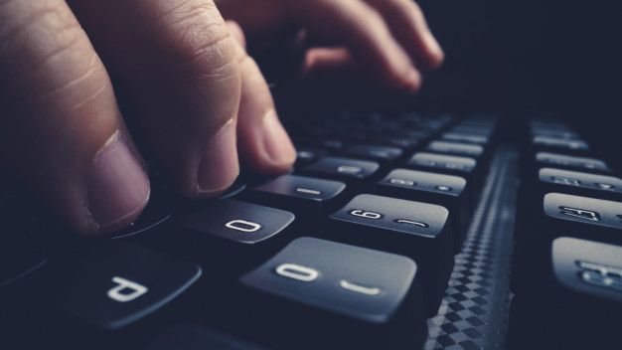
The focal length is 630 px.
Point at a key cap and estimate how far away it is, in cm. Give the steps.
Position in the image: (119, 284)
Opposite edges: (52, 290), (199, 274)
Span in the image = sqrt((199 - 52)^2 + (290 - 274)^2) = 148 px
True span: about 1.6 cm
Depth = focal length * true span / span in the image = 630 * 1.6 / 148 = 6.8 cm
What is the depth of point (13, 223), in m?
0.082
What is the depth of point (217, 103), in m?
0.090
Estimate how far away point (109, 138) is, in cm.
8.1
